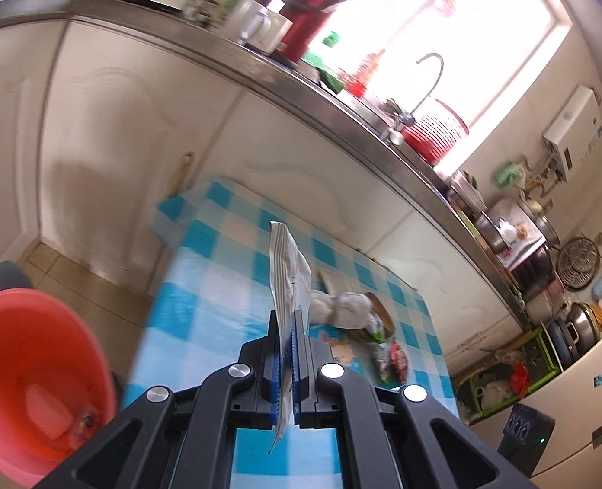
1. Calculate the distance from point <379, 254> to point <492, 194>.
[1] 69.4 in
[2] 129.8 in
[3] 37.0 in
3
2. Distance from camera: which is greater, point <457, 257> or point <236, 416>?
[1] point <236, 416>
[2] point <457, 257>
2
3. Point <496, 122> vs point <379, 254>, which is nearer the lens?
[1] point <496, 122>
[2] point <379, 254>
2
4. Tell me the distance between the camera and point <321, 266>.
[1] 29.4 in
[2] 10.6 in
[3] 17.6 in
3
5. What's the depth of point <323, 453> in this frame?
[1] 15.5 in
[2] 8.3 in
2
6. Say how far point <236, 416> is from point <496, 122>.
[1] 52.6 in
[2] 18.0 in
[3] 10.6 in
[4] 30.8 in
1
7. Length of the straight line joining point <323, 453> and point <457, 257>?
[1] 23.4 in
[2] 38.2 in
1
8. what is distance of point <492, 194> to the camera
[1] 23.1 in
[2] 12.7 in
[3] 41.7 in
[4] 7.0 in
3
